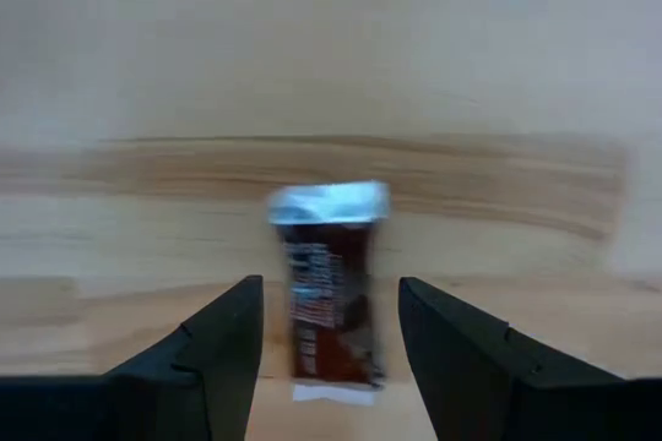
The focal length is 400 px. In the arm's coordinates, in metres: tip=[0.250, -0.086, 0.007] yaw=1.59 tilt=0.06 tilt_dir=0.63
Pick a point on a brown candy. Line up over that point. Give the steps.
Brown candy: pixel (326, 295)
Spot straight below the gripper: (330, 281)
Offset right in the image ≈ -0.001 m
Offset up in the image ≈ -0.005 m
Image right, in the arm's axes = (cos(yaw), sin(yaw)) = (cos(1.59), sin(1.59)) = (-0.019, 1.000)
Image up, in the arm's axes = (-sin(yaw), cos(yaw)) = (-1.000, -0.019)
Move = offset right * image right + offset up * image up = -0.001 * (-0.019, 1.000) + (-0.005) * (-1.000, -0.019) = (0.005, -0.001) m
Goal = tip + move = (0.250, -0.086) + (0.005, -0.001) = (0.255, -0.087) m
Distance to move = sqrt(0.005^2 + (-0.001)^2) = 0.005 m
Lined up before moving (within 0.02 m)? 0.005 < 0.02, so yes
